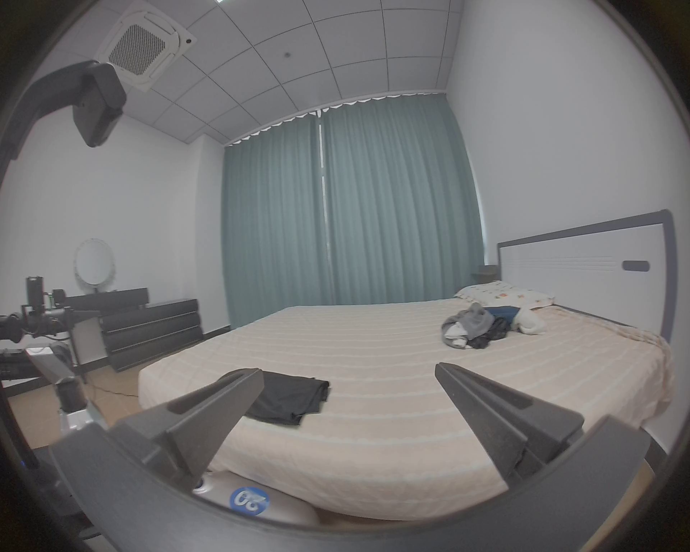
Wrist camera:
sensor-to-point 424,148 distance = 1.73 meters
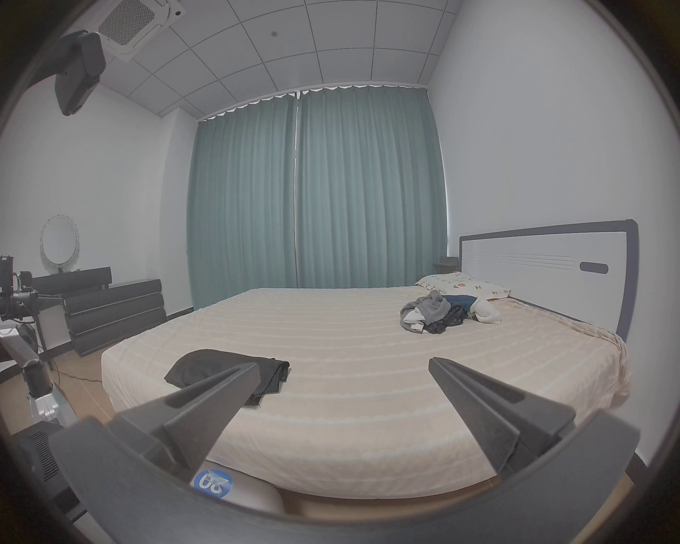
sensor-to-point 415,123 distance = 1.71 meters
